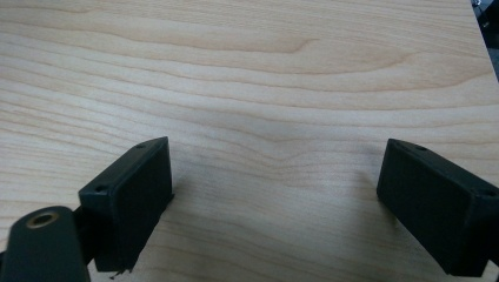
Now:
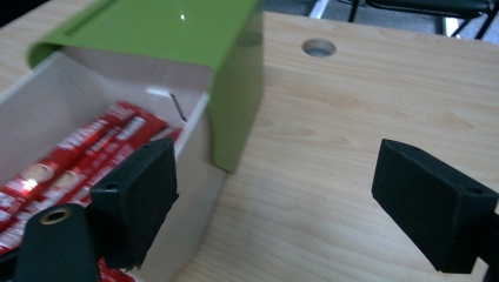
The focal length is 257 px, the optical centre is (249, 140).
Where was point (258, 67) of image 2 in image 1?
out of view
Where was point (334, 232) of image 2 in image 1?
[146, 27]
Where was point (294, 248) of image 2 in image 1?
[79, 51]
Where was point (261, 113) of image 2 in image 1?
out of view
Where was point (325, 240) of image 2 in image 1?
[129, 38]
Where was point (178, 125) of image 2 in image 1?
out of view
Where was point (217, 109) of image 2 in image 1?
out of view
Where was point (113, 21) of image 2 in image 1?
out of view
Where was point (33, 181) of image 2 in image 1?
out of view
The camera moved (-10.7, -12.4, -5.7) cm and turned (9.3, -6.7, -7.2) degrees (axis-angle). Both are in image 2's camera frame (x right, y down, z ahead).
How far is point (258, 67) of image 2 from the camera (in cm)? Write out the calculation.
Same point in image 1: out of view, so can't triangulate
Estimated depth ≈ 26.4 cm
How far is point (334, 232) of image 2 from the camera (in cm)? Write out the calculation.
Same point in image 1: (146, 27)
Lens distortion: small
With the camera's turn undone = (146, 27) rotated by (-9.3, 6.7, 7.2) degrees = (195, 68)
Parallax in y = 68 - 232 = -164 px
Pixels from centre = 68 - 140 = -72 px
Depth = (focal length * move down - pixels from centre * move ahead) / parallax = (257 * (-12.4) - (-72) * (-5.7)) / (-164) = (-3186.8 - 410.4) / (-164) = -3597.2 / (-164) = 21.9 cm
